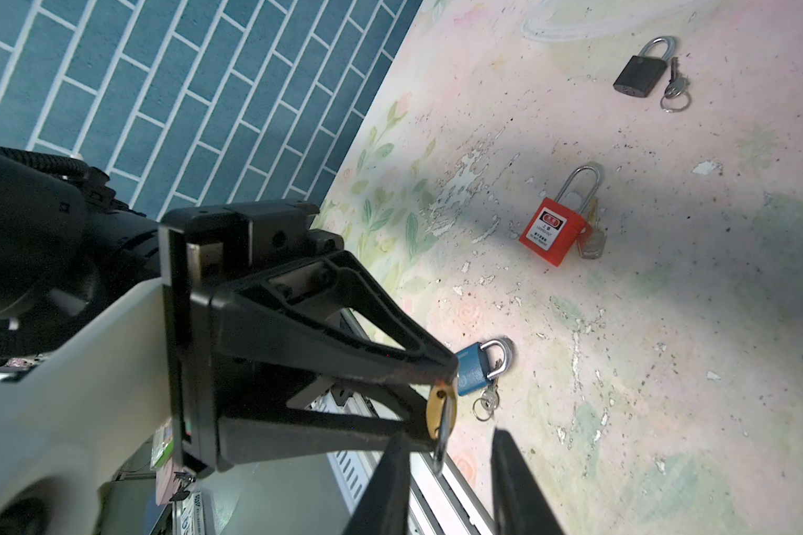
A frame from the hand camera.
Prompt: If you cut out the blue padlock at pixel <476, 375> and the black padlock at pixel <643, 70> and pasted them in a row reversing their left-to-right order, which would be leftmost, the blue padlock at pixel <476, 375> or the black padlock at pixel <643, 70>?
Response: the black padlock

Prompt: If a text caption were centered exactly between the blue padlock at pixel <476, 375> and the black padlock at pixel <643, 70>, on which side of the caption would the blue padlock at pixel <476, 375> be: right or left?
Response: left

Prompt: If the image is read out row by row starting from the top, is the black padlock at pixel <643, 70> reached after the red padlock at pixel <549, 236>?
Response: no

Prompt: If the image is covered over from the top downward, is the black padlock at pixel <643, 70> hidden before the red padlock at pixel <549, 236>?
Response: yes

